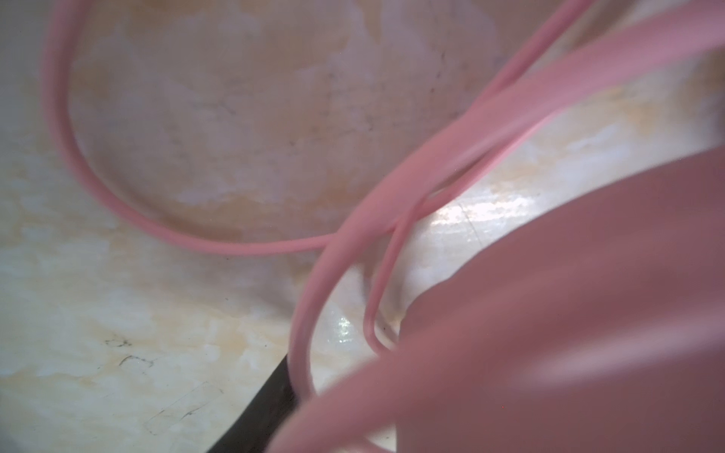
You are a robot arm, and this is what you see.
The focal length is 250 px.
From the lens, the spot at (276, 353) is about twelve centimetres away.
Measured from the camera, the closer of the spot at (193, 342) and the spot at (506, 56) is the spot at (506, 56).
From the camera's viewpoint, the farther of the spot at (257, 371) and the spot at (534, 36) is the spot at (257, 371).
